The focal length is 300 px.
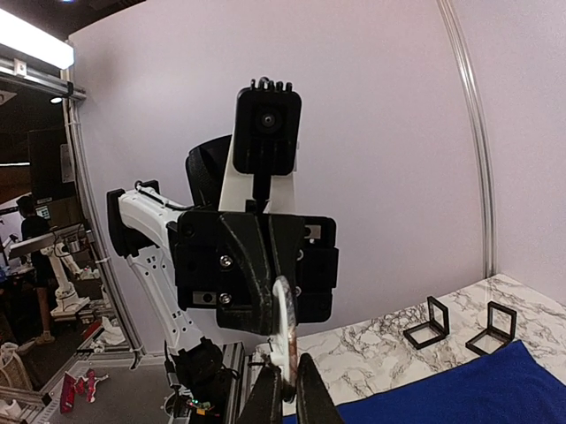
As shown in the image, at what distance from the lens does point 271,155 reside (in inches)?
6.76

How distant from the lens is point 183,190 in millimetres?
669

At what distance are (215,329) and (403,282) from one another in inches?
19.83

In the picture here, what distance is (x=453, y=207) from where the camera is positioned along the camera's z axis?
71.1 cm

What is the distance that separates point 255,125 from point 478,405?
1.635 feet

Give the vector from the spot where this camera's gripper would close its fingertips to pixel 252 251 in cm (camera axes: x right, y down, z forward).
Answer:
(-1.5, -3.5, 3.9)

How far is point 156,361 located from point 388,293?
2.095ft

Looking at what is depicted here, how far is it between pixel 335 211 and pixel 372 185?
4.30 inches

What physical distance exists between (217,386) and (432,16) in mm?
1021

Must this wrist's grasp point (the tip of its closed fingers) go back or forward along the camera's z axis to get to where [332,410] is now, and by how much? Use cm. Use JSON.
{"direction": "back", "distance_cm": 3.3}

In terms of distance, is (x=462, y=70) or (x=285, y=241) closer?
(x=285, y=241)

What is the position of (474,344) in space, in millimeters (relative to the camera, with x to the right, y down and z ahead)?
(372, 263, 470)

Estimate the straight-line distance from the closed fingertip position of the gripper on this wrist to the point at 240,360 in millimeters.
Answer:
656

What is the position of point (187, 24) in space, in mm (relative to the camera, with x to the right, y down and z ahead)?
(-233, -451, 608)

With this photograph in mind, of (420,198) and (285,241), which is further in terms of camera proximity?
(420,198)

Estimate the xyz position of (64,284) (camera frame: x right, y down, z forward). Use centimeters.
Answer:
(-97.4, 32.9, 106.3)

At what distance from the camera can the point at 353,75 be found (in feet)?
2.130

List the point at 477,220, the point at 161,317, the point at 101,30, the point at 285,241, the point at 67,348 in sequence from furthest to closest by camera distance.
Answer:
the point at 67,348 > the point at 477,220 > the point at 101,30 > the point at 161,317 > the point at 285,241

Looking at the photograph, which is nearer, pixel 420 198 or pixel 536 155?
pixel 536 155

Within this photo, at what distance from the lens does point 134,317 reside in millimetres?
708

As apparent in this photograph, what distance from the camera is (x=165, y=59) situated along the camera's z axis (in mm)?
619

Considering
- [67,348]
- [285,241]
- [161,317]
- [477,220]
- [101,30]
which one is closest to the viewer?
[285,241]

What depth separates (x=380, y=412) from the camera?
15.29 inches

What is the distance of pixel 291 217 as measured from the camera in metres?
0.170

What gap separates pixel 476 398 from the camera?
0.344 meters

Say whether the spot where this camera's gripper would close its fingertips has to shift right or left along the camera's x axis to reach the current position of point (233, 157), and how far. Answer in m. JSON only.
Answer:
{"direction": "left", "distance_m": 0.030}

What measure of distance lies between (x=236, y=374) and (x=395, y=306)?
0.441 m
